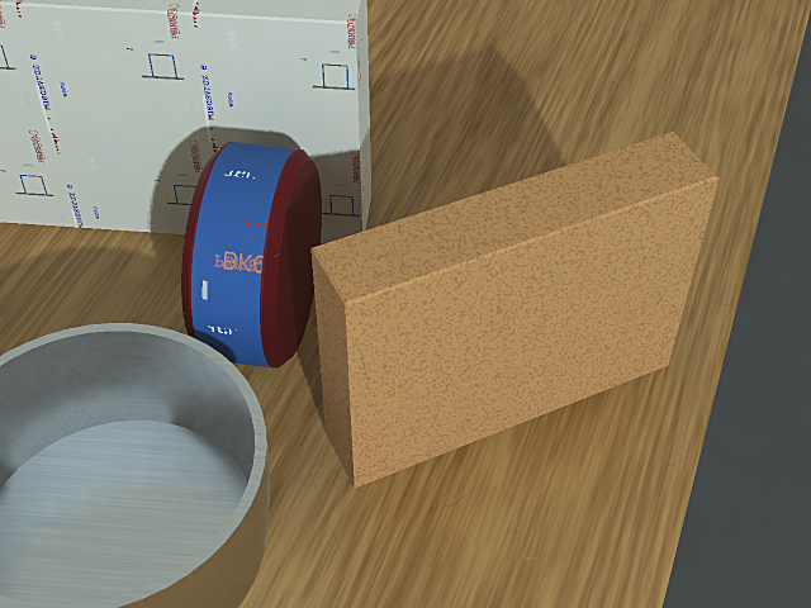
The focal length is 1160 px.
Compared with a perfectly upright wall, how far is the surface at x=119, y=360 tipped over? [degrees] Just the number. 3
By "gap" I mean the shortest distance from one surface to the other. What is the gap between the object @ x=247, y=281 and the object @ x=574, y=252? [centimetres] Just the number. 2.1
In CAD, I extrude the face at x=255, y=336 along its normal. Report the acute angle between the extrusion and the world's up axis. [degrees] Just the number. 87
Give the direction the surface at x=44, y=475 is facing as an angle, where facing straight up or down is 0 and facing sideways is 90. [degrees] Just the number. 0
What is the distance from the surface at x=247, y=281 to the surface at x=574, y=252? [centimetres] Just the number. 11.4
